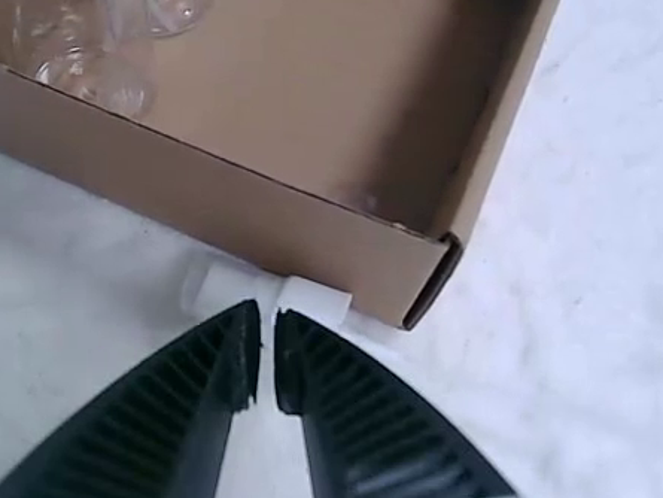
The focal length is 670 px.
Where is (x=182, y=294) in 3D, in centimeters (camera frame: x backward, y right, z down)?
(-21.5, -4.8, 1.5)

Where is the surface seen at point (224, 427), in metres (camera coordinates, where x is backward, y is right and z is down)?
(-0.121, -0.019, 0.032)

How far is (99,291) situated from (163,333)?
2.5cm

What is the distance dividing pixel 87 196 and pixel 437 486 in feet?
0.580

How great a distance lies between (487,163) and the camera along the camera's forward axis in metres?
0.188

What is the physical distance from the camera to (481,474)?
92 mm

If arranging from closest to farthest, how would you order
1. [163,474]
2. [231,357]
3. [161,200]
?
1. [163,474]
2. [231,357]
3. [161,200]

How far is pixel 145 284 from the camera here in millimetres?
216

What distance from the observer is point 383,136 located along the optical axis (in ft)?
0.841

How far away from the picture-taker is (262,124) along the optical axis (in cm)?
25.2

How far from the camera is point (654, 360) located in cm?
22.1

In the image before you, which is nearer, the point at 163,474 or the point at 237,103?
the point at 163,474

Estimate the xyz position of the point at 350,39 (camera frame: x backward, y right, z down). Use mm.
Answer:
(-276, 8, -86)

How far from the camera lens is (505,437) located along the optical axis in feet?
0.670

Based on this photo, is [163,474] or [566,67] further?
[566,67]

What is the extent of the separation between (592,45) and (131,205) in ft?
0.652

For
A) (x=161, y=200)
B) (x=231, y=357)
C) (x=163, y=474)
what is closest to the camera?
(x=163, y=474)

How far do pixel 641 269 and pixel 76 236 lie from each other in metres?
0.191

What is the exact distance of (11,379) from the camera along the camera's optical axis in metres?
0.195

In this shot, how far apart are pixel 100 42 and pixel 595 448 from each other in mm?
216

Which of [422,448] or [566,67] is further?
[566,67]

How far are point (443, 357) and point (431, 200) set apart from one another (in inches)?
2.36

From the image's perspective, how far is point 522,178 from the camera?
0.821 feet
